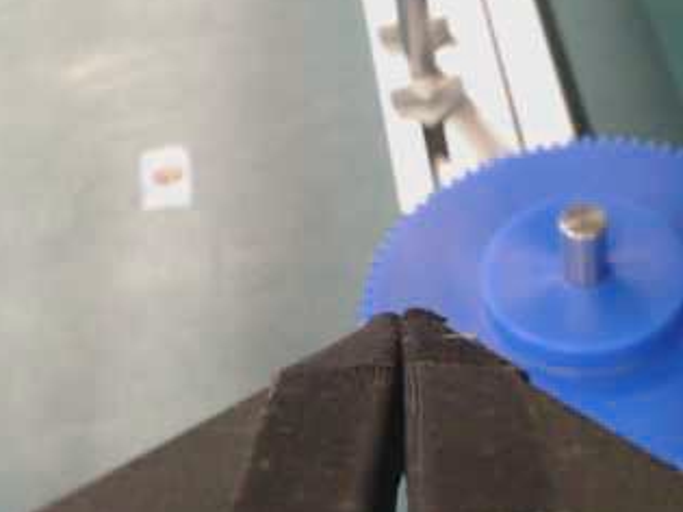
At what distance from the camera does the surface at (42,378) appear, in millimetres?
450 millimetres or so.
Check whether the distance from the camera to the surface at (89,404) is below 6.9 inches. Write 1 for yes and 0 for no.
0
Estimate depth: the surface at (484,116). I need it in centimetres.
The depth is 46 centimetres.
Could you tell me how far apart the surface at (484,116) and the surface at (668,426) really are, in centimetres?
16 centimetres
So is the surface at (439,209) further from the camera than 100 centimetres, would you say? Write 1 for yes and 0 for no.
0
